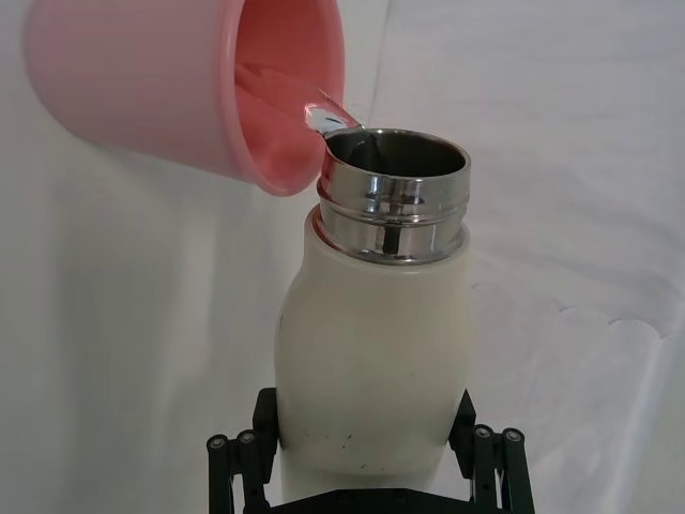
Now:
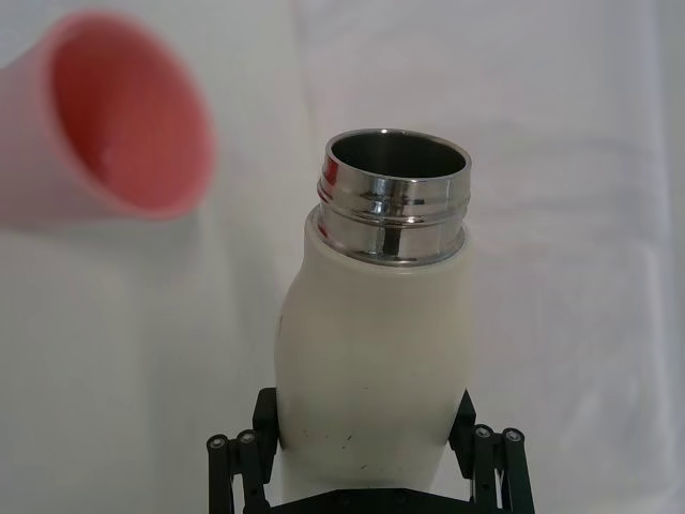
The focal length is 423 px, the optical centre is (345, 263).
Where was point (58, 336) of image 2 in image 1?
[97, 266]
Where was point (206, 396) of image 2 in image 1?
[207, 358]
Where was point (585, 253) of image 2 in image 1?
[597, 323]
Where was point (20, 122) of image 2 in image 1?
[191, 46]
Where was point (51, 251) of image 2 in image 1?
[116, 171]
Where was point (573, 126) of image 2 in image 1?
[629, 202]
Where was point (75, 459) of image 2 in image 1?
[77, 399]
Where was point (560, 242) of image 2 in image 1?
[576, 305]
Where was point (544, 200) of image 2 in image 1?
[576, 261]
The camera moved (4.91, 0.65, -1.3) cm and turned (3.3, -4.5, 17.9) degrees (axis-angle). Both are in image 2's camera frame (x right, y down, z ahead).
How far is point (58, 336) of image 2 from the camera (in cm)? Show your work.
Same point in image 1: (97, 266)
Lens distortion: small
With the camera's turn undone = (97, 266) rotated by (-3.3, 4.5, -17.9) degrees = (154, 358)
Disparity in x = 154 − 58 = 96 px
Pixels from centre = 154 − 345 = -191 px
Depth = (focal length × move right − pixels from centre × move ahead) ÷ disparity = (423 × 4.91 − (-191) × (-1.3)) ÷ 96 = (2076.93 − 248.3) ÷ 96 = 1828.63 ÷ 96 = 19.0 cm
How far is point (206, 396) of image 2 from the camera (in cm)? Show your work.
Same point in image 1: (207, 358)
Lens distortion: small
With the camera's turn undone = (207, 358) rotated by (-3.3, 4.5, -17.9) degrees = (280, 414)
Disparity in x = 280 − 206 = 74 px
Pixels from centre = 280 − 345 = -65 px
Depth = (focal length × move right − pixels from centre × move ahead) ÷ disparity = (423 × 4.91 − (-65) × (-1.3)) ÷ 74 = (2076.93 − 84.5) ÷ 74 = 1992.43 ÷ 74 = 26.9 cm
